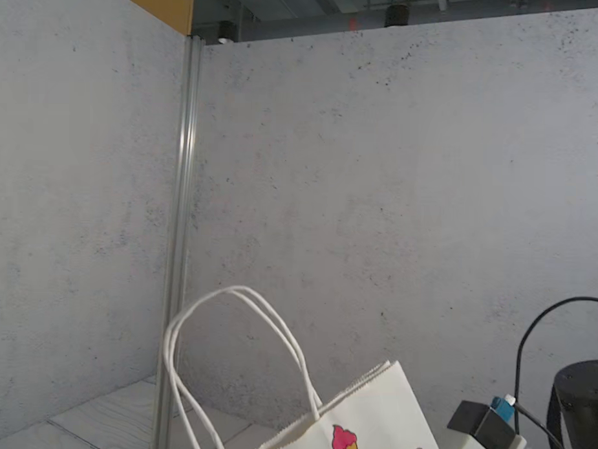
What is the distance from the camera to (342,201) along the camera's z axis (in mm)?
787

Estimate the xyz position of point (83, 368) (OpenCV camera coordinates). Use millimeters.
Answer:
(-393, 245, 745)

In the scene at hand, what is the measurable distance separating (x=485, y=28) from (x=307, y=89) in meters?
0.293

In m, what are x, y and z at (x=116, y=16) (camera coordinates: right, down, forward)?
(-0.314, -0.333, 0.710)

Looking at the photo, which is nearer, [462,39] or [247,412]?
[462,39]

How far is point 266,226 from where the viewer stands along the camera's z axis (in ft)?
2.750

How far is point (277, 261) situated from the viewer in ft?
2.735

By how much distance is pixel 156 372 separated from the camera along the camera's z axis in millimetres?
928

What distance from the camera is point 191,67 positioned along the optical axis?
0.864 m

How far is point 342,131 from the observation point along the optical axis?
2.577 feet

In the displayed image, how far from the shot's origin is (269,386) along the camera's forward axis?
844mm

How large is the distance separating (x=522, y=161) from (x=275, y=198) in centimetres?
40.2

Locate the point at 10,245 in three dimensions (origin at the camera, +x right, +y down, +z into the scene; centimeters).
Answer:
(-42.2, 3.0, 58.6)

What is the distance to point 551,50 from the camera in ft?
2.219

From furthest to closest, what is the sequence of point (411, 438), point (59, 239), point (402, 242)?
point (402, 242)
point (59, 239)
point (411, 438)

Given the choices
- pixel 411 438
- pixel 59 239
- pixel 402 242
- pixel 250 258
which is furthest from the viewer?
pixel 250 258

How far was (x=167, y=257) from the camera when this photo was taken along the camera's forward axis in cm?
87.2

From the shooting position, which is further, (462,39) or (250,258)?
(250,258)

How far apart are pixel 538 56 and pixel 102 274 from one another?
30.73 inches

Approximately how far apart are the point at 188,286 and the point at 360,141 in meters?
0.448

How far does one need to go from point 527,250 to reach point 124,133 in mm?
687

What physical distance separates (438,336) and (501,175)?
10.04 inches

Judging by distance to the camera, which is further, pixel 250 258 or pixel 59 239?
pixel 250 258
